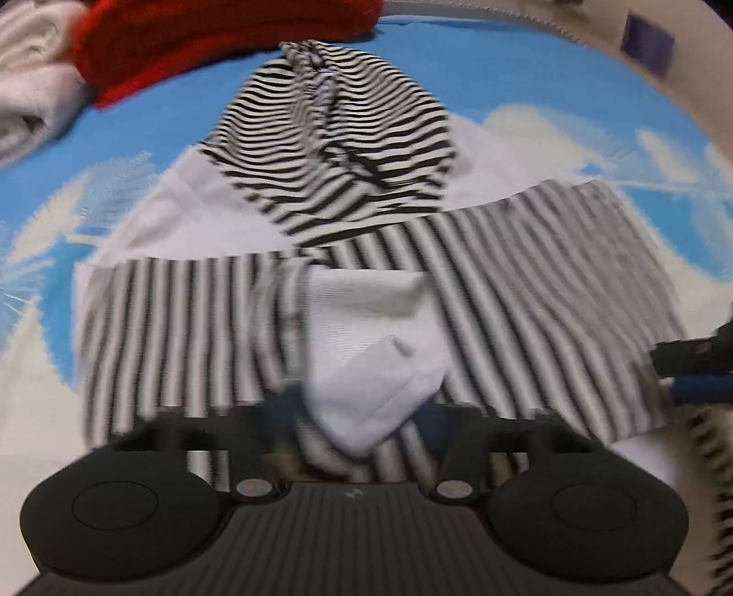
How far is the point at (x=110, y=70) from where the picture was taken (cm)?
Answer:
It's roughly 40 cm from the lens.
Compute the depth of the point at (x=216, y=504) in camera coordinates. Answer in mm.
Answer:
Maybe 52 mm.
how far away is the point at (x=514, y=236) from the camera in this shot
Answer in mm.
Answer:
Roughly 228 mm from the viewpoint.
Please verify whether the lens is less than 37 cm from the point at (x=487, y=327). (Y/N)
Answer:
Y.
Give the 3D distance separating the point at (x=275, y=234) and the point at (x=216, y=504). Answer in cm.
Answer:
About 20 cm.
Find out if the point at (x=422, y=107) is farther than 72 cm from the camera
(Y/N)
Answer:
N.
